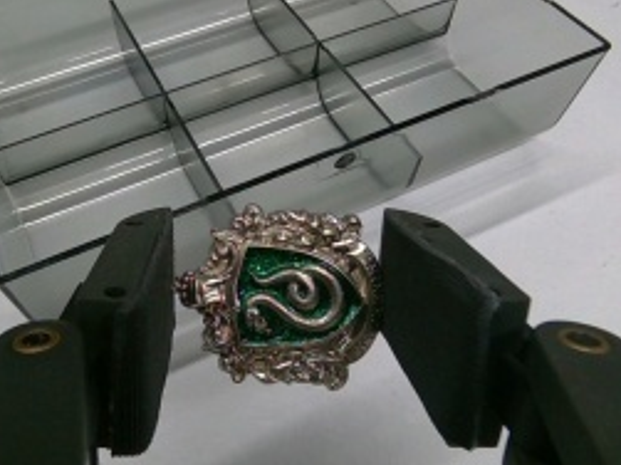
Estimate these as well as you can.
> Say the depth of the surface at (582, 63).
167 mm.
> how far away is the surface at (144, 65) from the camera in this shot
183 mm.
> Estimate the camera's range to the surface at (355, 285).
93 mm.
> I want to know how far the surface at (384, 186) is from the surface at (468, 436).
101 mm.
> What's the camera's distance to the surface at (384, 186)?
172 mm.
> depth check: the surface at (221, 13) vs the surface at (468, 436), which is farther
The surface at (221, 13).
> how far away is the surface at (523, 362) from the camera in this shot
76 mm.
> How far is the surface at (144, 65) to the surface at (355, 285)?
130 mm.
